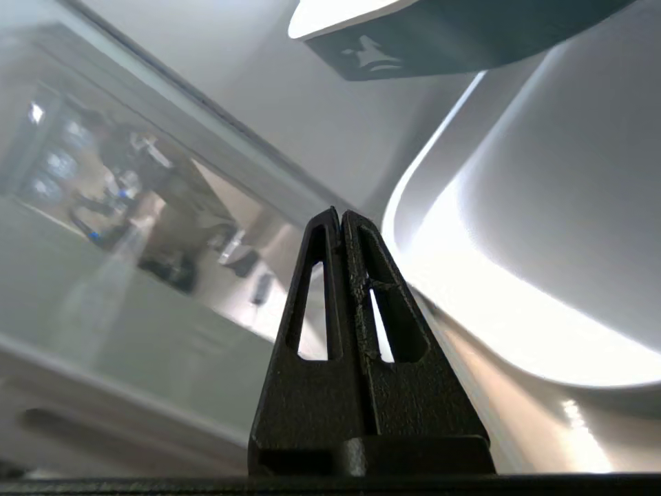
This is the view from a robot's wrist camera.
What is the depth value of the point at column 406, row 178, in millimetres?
Approximately 524 millimetres.

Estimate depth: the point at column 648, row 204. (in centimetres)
Around 34.1 centimetres.

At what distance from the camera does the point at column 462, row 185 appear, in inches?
The depth is 21.0 inches.

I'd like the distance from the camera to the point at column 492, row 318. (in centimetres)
The camera is 38.0 centimetres from the point at column 492, row 318.

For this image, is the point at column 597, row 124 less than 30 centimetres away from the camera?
no

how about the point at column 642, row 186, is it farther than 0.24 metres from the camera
yes

